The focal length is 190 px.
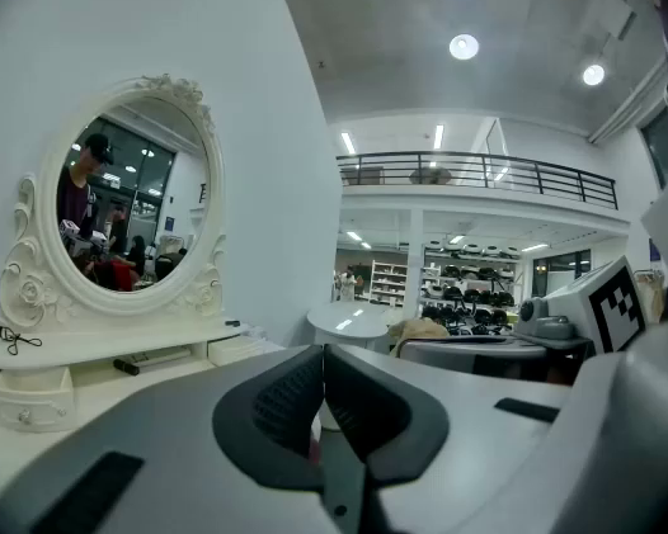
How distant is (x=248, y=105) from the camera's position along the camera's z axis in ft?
2.029

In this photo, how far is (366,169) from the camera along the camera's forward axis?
12.582 feet

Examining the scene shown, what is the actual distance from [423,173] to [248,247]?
4.107 m

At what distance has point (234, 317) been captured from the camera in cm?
78.6

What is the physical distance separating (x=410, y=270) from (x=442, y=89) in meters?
3.864

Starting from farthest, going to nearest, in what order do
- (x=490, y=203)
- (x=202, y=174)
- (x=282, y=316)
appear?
(x=490, y=203) > (x=282, y=316) > (x=202, y=174)

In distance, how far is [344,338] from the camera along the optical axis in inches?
43.87

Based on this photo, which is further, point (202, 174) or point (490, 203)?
point (490, 203)

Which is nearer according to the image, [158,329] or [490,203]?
[158,329]

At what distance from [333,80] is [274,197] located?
13.661 ft

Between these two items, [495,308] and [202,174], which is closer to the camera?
[202,174]

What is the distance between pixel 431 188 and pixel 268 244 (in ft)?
11.364

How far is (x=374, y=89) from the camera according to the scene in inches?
121.89

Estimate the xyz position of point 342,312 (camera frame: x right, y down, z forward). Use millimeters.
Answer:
(71, 388, 1618)

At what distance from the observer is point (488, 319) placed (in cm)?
307.0

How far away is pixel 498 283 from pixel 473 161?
2.626 metres

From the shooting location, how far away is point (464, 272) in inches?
135.67

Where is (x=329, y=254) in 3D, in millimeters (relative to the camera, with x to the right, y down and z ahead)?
(-43, -125, 1891)

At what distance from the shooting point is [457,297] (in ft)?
11.091

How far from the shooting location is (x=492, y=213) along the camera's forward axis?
301.1cm

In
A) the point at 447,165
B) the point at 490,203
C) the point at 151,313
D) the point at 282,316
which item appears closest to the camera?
the point at 151,313

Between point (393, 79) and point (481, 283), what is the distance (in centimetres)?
446.6

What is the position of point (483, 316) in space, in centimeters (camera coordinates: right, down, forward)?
(278.7, 96.0, 311.5)
